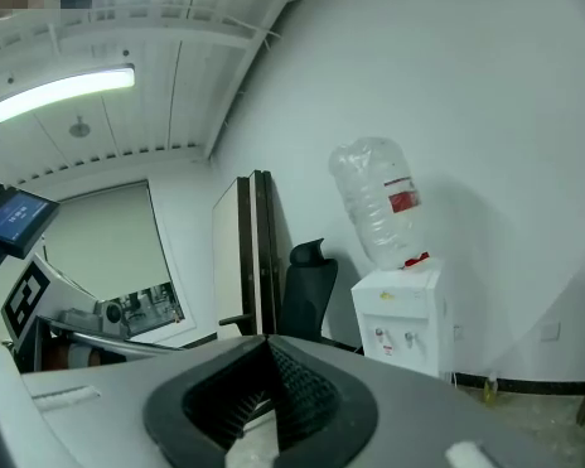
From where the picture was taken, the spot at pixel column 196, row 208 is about 241.3 cm away.
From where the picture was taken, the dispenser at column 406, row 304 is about 50.9 cm away.
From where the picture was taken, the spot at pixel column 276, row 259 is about 153.1 cm away.
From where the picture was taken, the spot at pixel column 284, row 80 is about 126.9 cm away.
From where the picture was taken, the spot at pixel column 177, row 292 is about 209.5 cm away.
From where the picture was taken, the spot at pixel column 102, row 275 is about 171.4 cm away.
